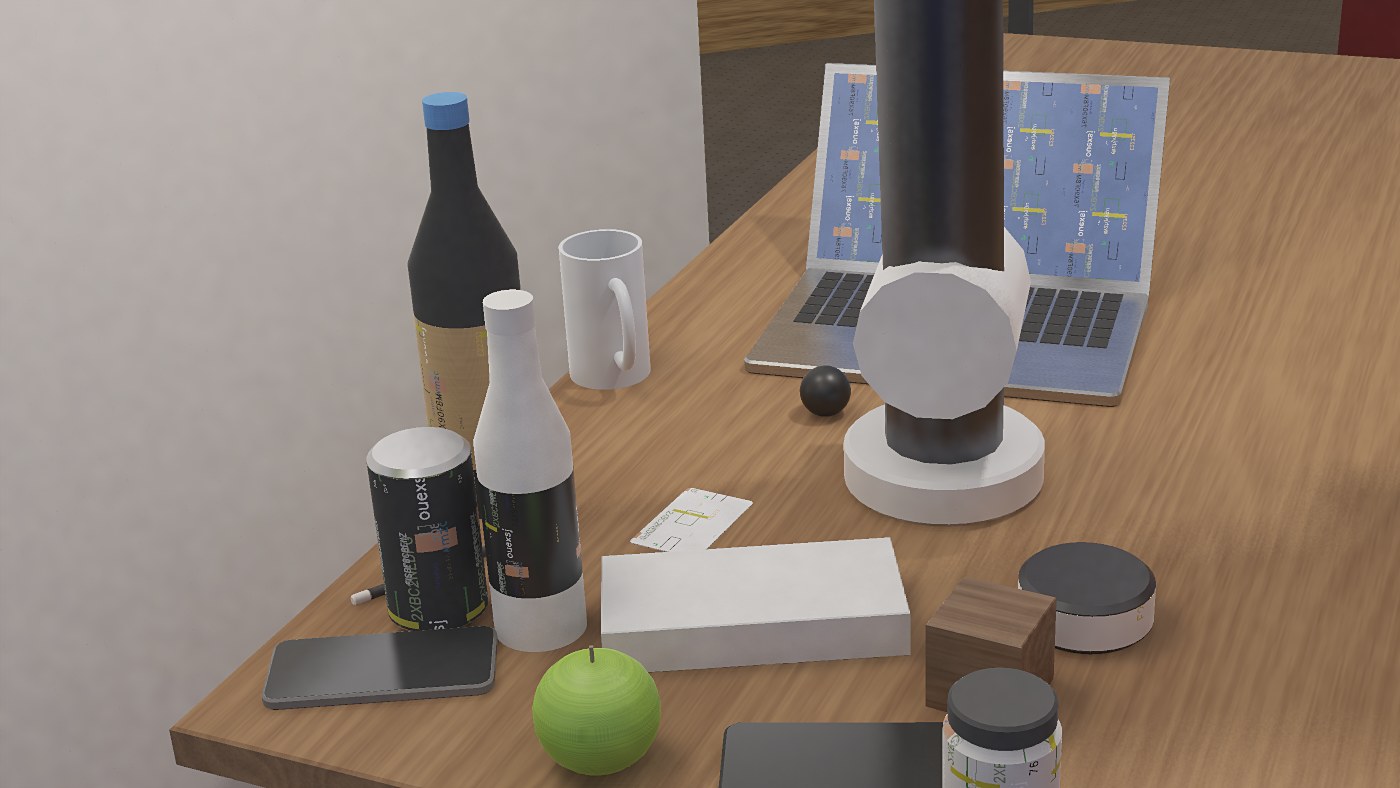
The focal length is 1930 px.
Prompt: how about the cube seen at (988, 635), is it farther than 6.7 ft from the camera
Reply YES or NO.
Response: NO.

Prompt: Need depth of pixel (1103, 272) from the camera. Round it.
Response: 5 ft.

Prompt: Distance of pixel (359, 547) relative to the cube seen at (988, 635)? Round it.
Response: 3 ft.

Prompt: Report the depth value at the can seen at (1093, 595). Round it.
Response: 4 ft.

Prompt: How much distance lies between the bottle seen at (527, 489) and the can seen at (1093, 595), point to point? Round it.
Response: 1 ft.

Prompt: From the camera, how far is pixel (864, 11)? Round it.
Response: 15 ft.

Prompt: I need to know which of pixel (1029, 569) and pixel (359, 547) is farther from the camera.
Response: Pixel (359, 547).

